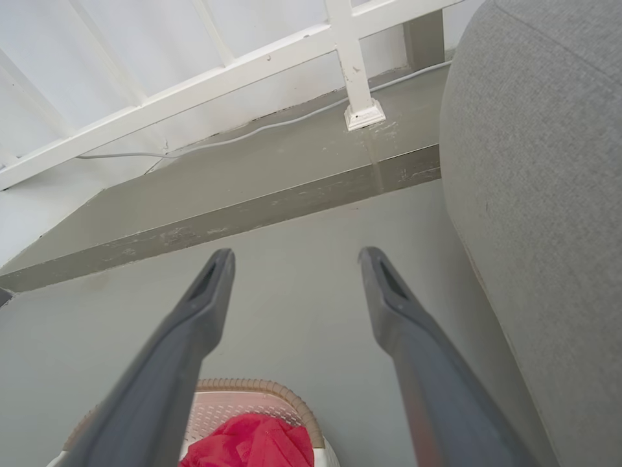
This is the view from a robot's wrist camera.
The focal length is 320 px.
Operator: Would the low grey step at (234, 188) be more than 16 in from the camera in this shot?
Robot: Yes
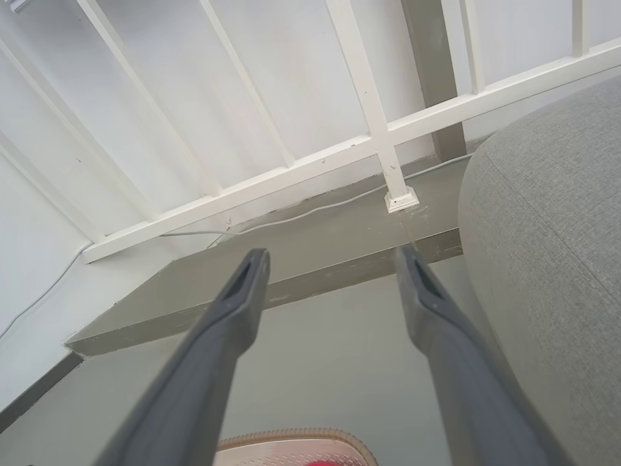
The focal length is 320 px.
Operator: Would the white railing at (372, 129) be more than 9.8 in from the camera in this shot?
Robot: Yes
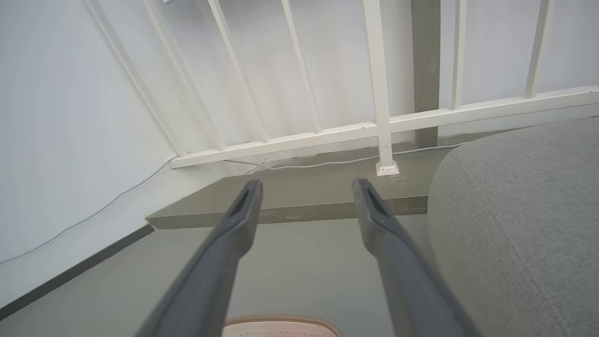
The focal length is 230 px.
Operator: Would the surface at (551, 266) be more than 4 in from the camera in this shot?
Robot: Yes
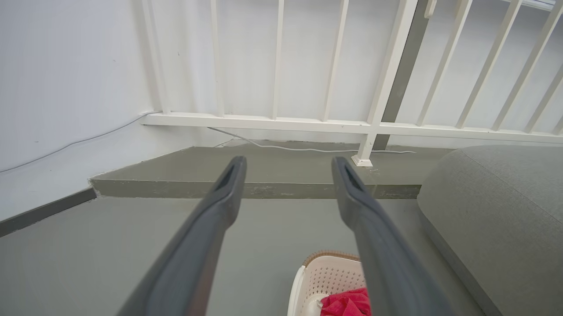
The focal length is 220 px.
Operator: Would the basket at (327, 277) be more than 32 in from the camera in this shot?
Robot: No
